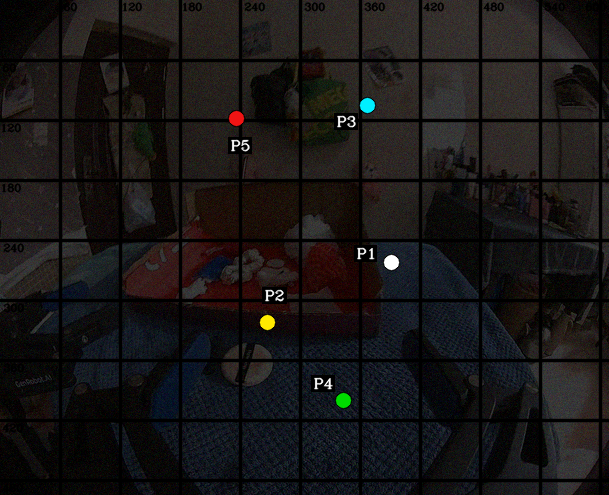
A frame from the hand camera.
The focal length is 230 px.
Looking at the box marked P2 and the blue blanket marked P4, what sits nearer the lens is the blue blanket.
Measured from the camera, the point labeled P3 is 42.0 inches away.
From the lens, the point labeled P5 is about 47.5 inches away.
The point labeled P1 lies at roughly 16.6 inches from the camera.
